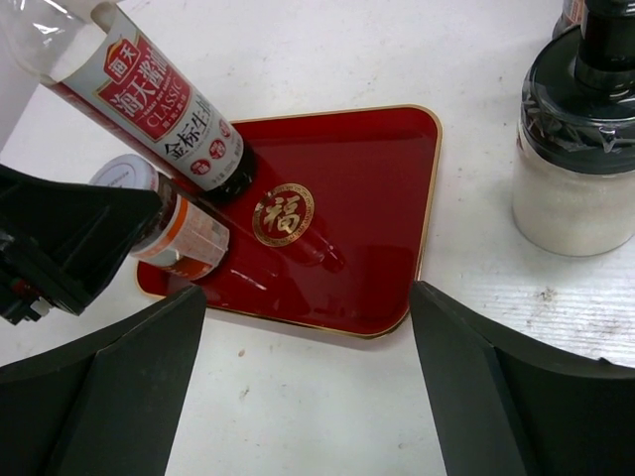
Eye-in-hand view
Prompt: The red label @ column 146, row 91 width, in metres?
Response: Approximately 0.055 m

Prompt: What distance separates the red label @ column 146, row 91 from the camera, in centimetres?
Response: Approximately 23.6 cm

